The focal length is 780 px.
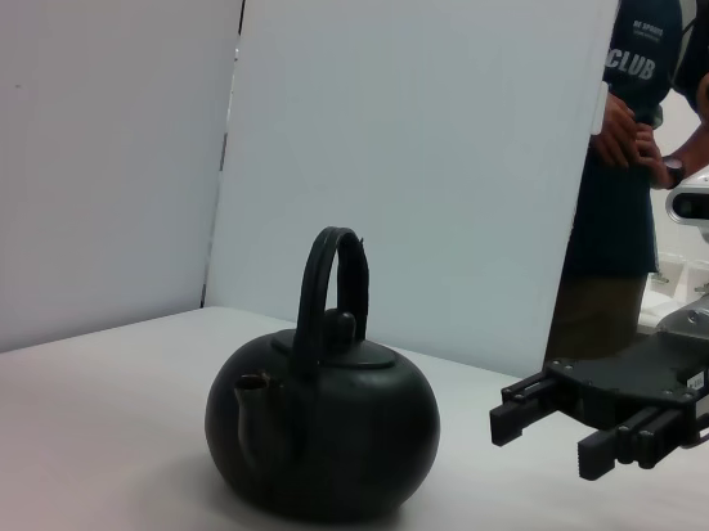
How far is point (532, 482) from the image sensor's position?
1.738 ft

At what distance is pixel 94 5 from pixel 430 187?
37.3 cm

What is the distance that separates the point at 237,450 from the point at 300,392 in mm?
47

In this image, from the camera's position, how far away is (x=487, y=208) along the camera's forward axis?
82.8 cm

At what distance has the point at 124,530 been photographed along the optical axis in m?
0.387

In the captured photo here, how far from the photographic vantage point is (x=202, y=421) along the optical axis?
54.7 cm

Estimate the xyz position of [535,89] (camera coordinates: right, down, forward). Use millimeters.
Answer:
(186, -181, 805)

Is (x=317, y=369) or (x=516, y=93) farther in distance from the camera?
(x=516, y=93)

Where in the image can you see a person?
(619, 187)

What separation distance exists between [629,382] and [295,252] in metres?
0.546

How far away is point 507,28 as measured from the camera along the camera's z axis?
80.7 centimetres

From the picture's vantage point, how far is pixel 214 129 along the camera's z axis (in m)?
0.873

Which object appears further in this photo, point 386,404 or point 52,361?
point 52,361

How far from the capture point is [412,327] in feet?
2.833

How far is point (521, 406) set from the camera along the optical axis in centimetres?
39.5

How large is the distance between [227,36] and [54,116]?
0.279 metres

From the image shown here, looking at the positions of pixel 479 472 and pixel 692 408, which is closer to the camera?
pixel 692 408

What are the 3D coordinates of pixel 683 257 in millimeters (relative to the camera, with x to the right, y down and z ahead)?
(860, -20, 2059)
